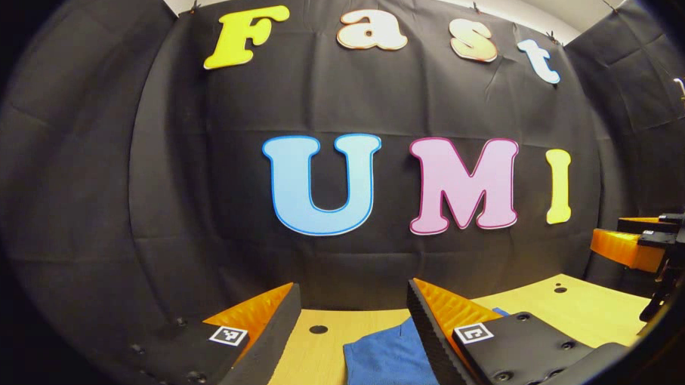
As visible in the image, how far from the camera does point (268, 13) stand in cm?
63.7

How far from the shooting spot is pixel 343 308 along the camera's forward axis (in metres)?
0.733

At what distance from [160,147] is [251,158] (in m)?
0.341

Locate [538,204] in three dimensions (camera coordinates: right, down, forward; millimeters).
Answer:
(661, 63, 623)

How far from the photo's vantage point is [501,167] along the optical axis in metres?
0.629

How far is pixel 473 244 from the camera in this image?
2.187 ft

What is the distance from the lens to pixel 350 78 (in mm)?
655

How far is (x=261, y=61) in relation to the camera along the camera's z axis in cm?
65.1

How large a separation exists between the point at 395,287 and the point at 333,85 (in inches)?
29.12

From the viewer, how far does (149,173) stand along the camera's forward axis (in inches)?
23.63

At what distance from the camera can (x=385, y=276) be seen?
2.309 ft

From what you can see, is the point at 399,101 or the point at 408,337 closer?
the point at 408,337

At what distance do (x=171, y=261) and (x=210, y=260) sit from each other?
147mm

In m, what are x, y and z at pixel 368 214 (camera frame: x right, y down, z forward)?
(0.074, 0.070, 0.679)

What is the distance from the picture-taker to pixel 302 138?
2.178 ft

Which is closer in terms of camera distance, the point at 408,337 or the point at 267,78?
the point at 408,337

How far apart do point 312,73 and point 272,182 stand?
1.296 ft

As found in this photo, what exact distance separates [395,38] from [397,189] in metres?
0.597

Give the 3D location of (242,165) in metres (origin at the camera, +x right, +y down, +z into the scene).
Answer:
(-0.305, -0.089, 0.689)

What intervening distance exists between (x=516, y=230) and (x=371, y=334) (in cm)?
59.0

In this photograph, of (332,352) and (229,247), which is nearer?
(332,352)
